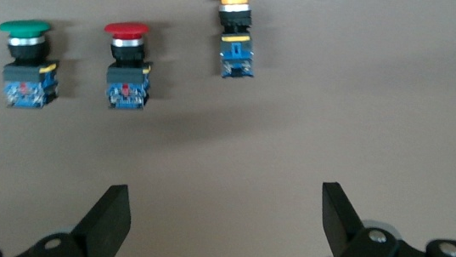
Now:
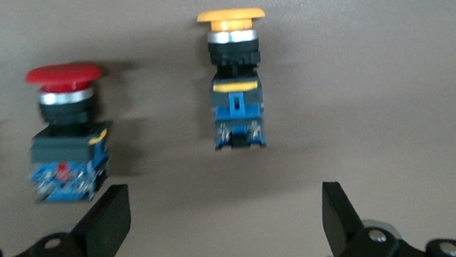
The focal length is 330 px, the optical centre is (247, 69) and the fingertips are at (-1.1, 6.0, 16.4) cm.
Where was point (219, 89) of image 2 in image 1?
[225, 39]
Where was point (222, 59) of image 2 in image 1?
[227, 21]
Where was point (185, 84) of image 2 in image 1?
[202, 38]
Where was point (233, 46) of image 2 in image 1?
[235, 14]
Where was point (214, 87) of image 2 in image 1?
[222, 38]
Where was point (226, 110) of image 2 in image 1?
[229, 53]
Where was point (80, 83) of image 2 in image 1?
[137, 34]
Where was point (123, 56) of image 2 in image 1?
[162, 19]
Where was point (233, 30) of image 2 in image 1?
[235, 3]
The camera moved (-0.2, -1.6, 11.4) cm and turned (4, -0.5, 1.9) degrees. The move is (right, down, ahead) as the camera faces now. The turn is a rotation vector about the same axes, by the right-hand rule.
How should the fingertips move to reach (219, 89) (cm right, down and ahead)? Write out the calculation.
Match in image 1: (225, 39)
Lens distortion: small
Corrected for the turn = (225, 39) rotated by (-4, 0.5, -1.9) degrees = (227, 63)
Parallax in y = 63 - 89 = -26 px
Pixels from centre = 63 - 69 = -6 px
Depth = (focal length × move down - pixels from centre × move ahead) / parallax = (330 × (-1.6) - (-6) × 11.4) / (-26) = (-528 - (-68.4)) / (-26) = -459.6 / (-26) = 17.7 cm
Right of the camera = (x - centre x) × depth / focal length = (219 - 247) × 17.7 / 330 = -1.5 cm
Down from the camera = (y - centre y) × depth / focal length = (89 - 69) × 17.7 / 330 = 1.1 cm
Offset = (right, down, depth) - fingertips = (-1.5, 1.1, 17.7) - (-1.1, 6.0, 16.4) = (-0.4, -4.9, 1.3) cm
Between the fingers? no
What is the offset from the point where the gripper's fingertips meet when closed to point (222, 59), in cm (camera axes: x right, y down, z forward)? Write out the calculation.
Match in image 1: (227, 21)
Lens distortion: small
Corrected for the turn = (227, 21) rotated by (-4, 0.5, -1.9) degrees = (229, 45)
Parallax in y = 45 - 59 = -14 px
Pixels from centre = 45 - 69 = -24 px
Depth = (focal length × move down - pixels from centre × move ahead) / parallax = (330 × (-1.6) - (-24) × 11.4) / (-14) = (-528 - (-273.6)) / (-14) = -254.4 / (-14) = 18.2 cm
Right of the camera = (x - centre x) × depth / focal length = (222 - 247) × 18.2 / 330 = -1.4 cm
Down from the camera = (y - centre y) × depth / focal length = (59 - 69) × 18.2 / 330 = -0.6 cm
Offset = (right, down, depth) - fingertips = (-1.4, -0.6, 18.2) - (-1.1, 6.0, 16.4) = (-0.3, -6.6, 1.8) cm
Between the fingers? no
